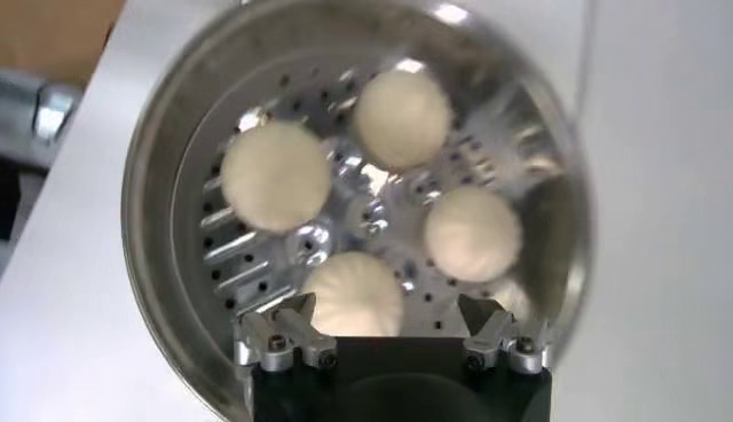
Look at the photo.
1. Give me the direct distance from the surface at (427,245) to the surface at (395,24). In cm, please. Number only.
17.2
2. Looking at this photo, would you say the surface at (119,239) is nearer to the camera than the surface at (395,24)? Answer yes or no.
No.
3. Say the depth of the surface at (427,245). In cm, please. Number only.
29.7
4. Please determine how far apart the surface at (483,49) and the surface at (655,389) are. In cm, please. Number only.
41.2
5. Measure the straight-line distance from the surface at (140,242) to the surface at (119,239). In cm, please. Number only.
21.5
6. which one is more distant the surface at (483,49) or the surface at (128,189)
surface at (483,49)
